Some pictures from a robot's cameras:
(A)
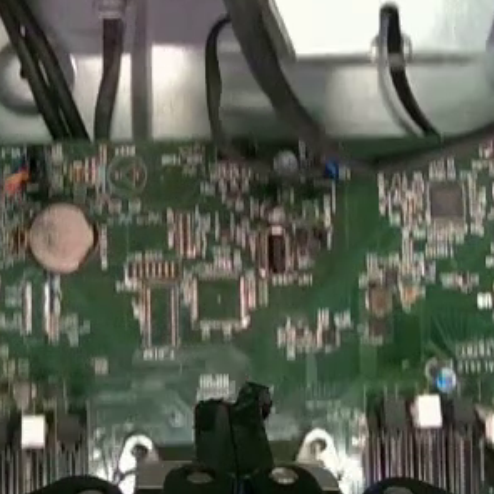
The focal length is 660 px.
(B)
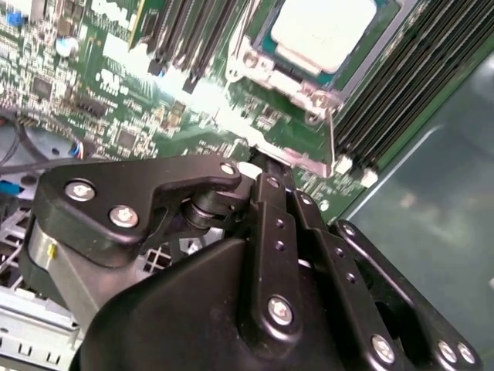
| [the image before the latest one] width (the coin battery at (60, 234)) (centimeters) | 2.1 |
